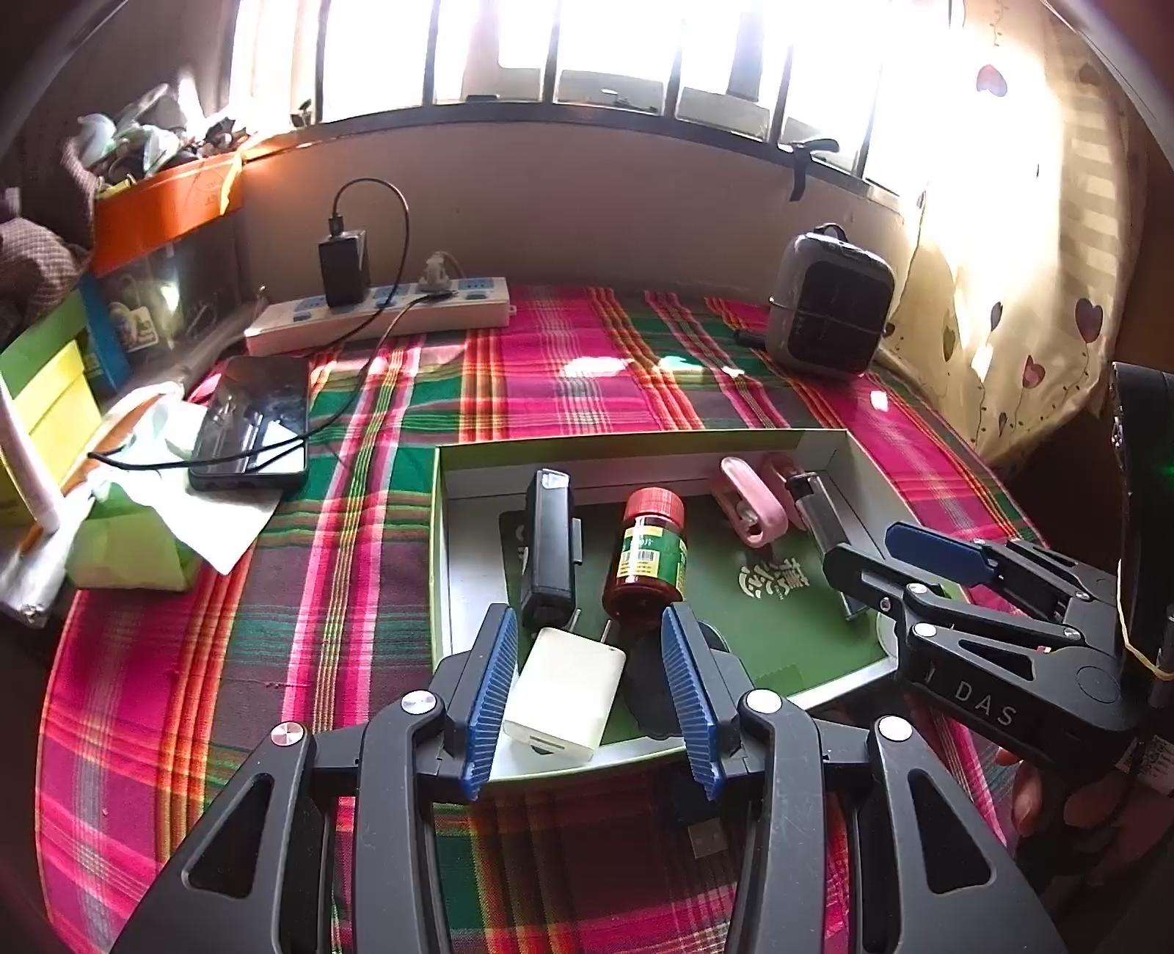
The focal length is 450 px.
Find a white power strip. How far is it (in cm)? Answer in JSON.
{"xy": [287, 326], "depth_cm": 31.8}
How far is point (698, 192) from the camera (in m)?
0.44
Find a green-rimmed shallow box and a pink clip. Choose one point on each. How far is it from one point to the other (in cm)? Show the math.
Green-rimmed shallow box: pixel (772, 604), depth ≈ 19.6 cm
Pink clip: pixel (756, 514), depth ≈ 20.9 cm
Offset across the image ≈ 4.2 cm
Depth offset = 20.9 − 19.6 = 1.3 cm
Distance = √(offset across the image² + depth offset²) = √(4.2² + 1.3²) = 4.4 cm
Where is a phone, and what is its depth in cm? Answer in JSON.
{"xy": [258, 405], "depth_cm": 23.8}
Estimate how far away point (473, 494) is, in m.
0.22
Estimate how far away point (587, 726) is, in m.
0.13
